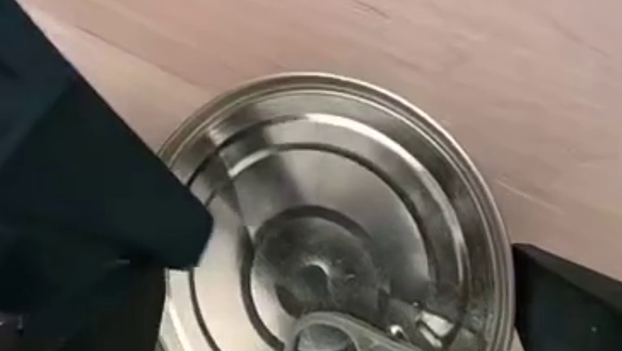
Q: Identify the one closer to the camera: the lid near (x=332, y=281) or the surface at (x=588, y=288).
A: surface at (x=588, y=288)
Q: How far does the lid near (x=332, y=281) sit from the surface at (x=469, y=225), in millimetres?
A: 32
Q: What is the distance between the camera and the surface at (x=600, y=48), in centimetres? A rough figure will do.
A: 14
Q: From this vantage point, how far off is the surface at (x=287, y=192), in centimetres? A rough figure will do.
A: 12
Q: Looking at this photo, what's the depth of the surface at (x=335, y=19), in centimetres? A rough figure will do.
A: 16
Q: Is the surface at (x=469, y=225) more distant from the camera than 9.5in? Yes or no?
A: no
